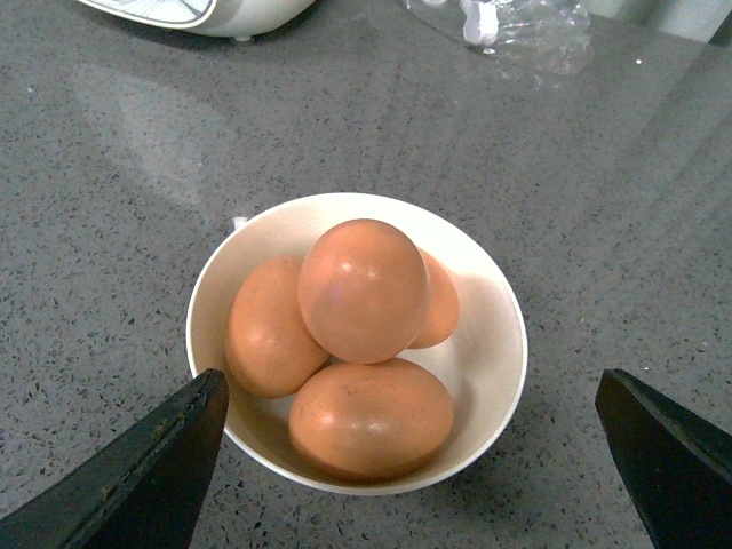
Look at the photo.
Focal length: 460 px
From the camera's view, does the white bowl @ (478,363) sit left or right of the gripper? Right
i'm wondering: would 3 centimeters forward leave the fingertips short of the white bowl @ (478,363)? Yep
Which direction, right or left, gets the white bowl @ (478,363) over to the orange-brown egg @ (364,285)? Left
